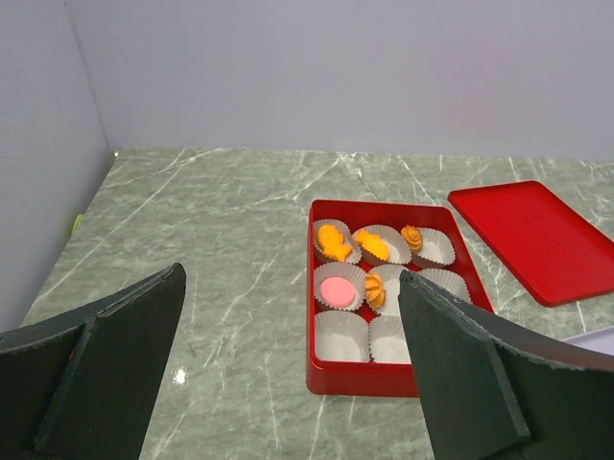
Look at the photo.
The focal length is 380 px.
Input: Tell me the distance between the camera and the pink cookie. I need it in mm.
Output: Depth: 476 mm.
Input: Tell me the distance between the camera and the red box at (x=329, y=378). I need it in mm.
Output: Depth: 362 mm.
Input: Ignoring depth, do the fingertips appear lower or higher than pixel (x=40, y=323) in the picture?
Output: The fingertips are higher in the picture.
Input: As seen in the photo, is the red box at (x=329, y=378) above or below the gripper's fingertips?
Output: The red box at (x=329, y=378) appears below the gripper's fingertips in the photo.
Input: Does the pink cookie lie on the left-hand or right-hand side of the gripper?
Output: For the pink cookie, it's right.
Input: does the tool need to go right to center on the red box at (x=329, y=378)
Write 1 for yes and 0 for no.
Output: 1
